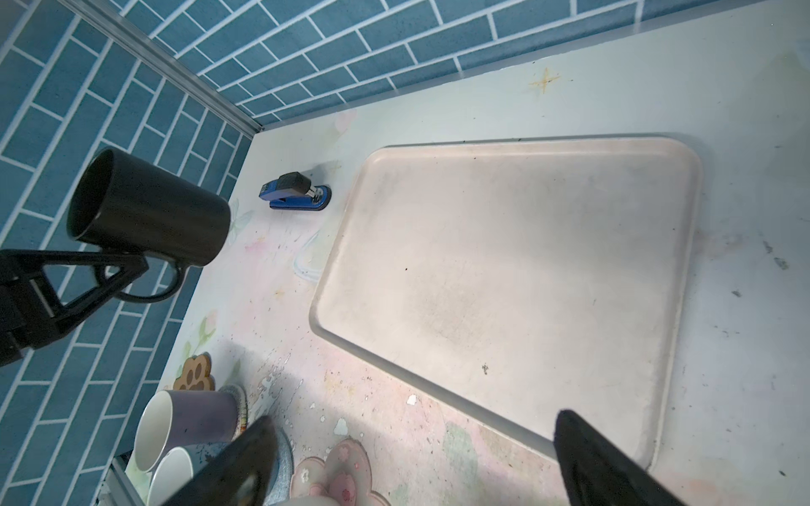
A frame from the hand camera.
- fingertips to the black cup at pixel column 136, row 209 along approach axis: 14 cm
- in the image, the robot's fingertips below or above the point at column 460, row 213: below
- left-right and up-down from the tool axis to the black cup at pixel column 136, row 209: 20 cm to the left and 3 cm up
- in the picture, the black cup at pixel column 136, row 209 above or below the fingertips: above
